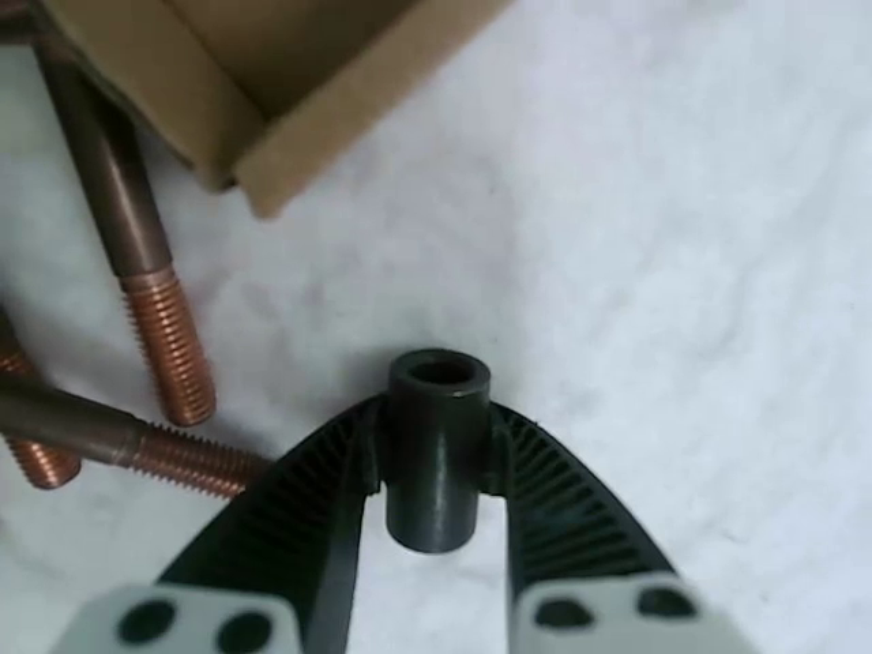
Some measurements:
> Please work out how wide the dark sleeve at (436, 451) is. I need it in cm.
Around 1.8 centimeters, I'd say.
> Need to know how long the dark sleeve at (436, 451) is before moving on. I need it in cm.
Approximately 3.9 centimeters.
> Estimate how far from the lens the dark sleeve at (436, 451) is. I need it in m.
I'd say 0.111 meters.
